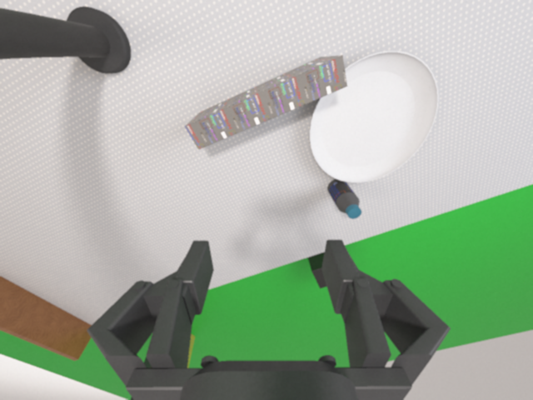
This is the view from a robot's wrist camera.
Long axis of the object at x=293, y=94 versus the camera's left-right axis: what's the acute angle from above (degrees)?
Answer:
22
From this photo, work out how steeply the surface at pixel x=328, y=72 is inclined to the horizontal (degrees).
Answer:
0
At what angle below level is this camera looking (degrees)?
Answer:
57
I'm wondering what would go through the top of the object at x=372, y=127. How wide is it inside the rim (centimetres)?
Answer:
26
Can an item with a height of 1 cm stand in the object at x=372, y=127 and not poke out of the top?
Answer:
yes
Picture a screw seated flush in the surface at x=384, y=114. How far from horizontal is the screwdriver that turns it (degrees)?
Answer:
90
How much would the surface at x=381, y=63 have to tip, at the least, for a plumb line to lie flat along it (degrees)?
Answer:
68
